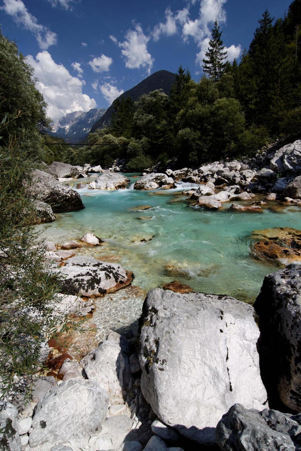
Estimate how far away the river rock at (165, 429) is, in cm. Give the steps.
Edge pixels: (151, 423), (177, 440)
True size ≈ 33.9 cm
Size in the image = √((177 - 151)² + (440 - 423)²) = 31 px
Focal length ≈ 210 px
Distance from the camera = focal length · true size / size in the image = 210 · 33.9 / 31 = 229.6 cm
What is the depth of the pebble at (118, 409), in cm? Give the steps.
Edge pixels: (108, 410), (126, 407)
True size ≈ 24.1 cm
Size in the image = √((126 - 108)² + (410 - 407)²) = 18 px
Distance from the camera = focal length · true size / size in the image = 210 · 24.1 / 18 = 281.2 cm
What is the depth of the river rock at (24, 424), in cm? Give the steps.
Edge pixels: (24, 418), (24, 434)
True size ≈ 18.3 cm
Size in the image = 434 - 418 = 16 px
Distance from the camera = focal length · true size / size in the image = 210 · 18.3 / 16 = 240.2 cm
